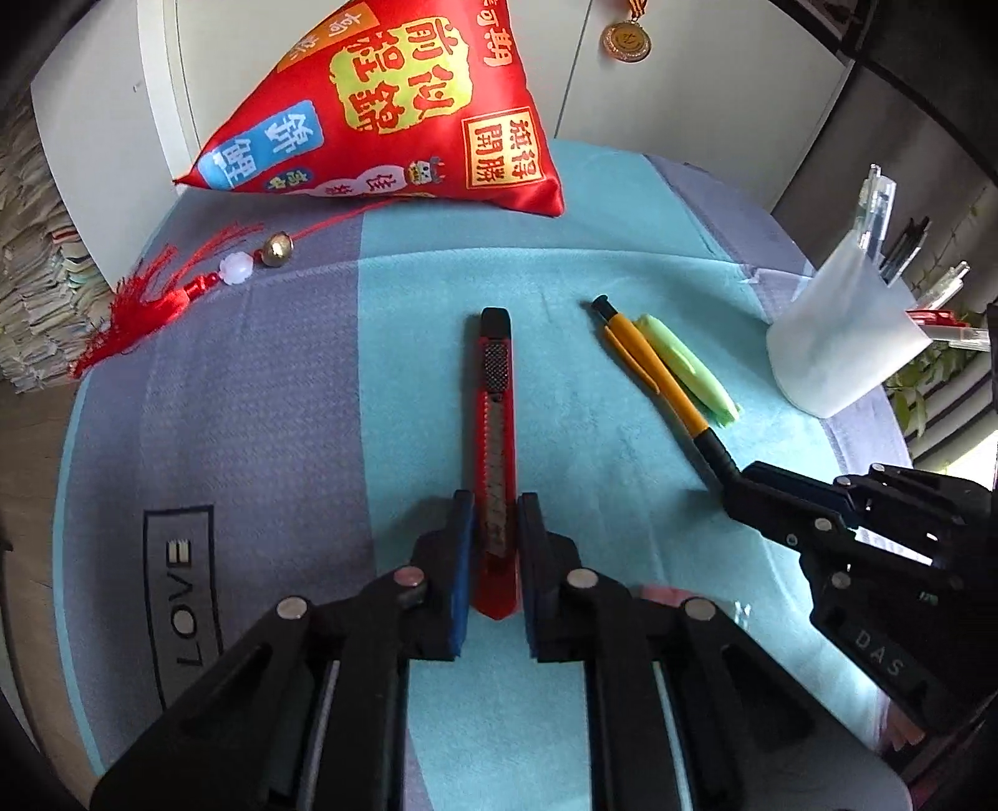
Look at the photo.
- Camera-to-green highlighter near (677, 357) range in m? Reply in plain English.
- Measured from the camera, the green highlighter near (677, 357) is 0.158m away.
